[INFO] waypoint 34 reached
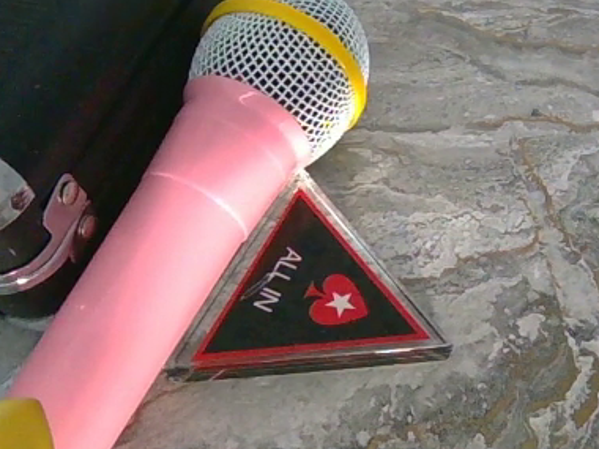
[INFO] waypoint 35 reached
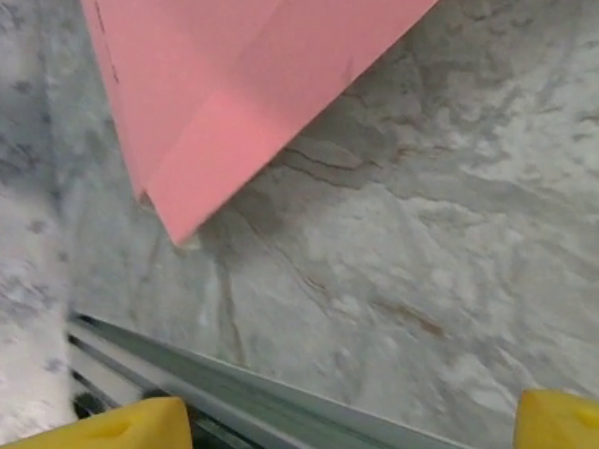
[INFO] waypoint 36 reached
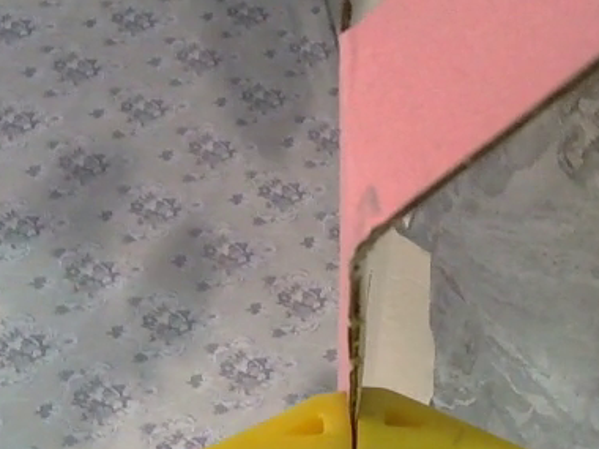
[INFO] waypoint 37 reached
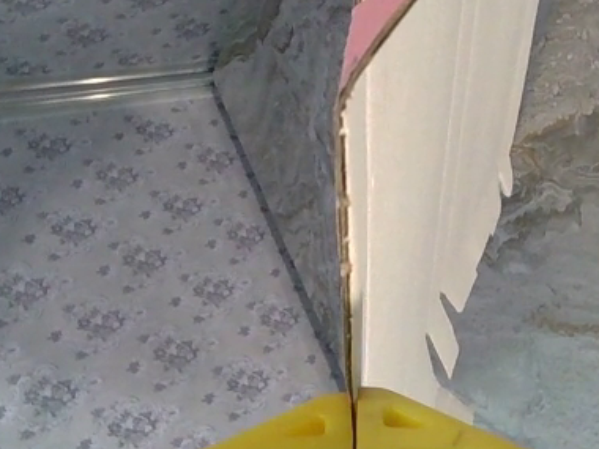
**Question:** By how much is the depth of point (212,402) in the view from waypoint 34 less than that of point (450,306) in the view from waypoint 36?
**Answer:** 13.2 in

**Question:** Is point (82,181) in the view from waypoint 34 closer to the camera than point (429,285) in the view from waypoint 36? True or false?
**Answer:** True

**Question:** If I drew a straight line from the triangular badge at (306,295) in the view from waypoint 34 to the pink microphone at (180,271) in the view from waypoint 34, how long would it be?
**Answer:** 1.4 in

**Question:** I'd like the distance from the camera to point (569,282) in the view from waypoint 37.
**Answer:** 15.6 in

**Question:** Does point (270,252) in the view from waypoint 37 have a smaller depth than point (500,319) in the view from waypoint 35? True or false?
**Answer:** False

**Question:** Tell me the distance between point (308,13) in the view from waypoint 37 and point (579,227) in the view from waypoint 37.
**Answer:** 13.9 in

